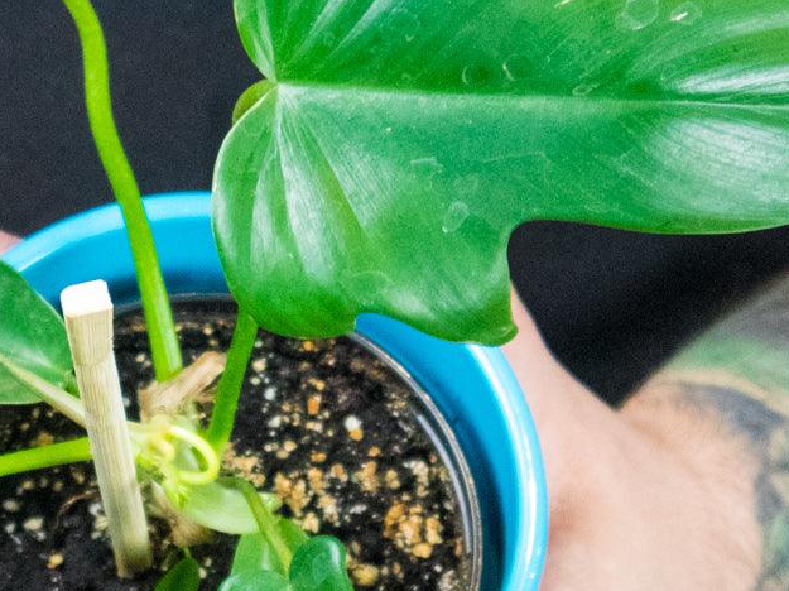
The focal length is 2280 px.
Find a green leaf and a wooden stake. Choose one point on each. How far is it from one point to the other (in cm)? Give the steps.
Green leaf: at (530, 101), depth ≈ 36.9 cm
Wooden stake: at (109, 423), depth ≈ 39.9 cm
Difference in the image plane ≈ 8.7 cm
Depth difference = 39.9 − 36.9 = 3.0 cm
Distance = √(difference in the image plane² + depth difference²) = √(8.7² + 3.0²) = 9.2 cm
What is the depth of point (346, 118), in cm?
37.9
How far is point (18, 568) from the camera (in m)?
0.48
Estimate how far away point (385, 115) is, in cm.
37.7
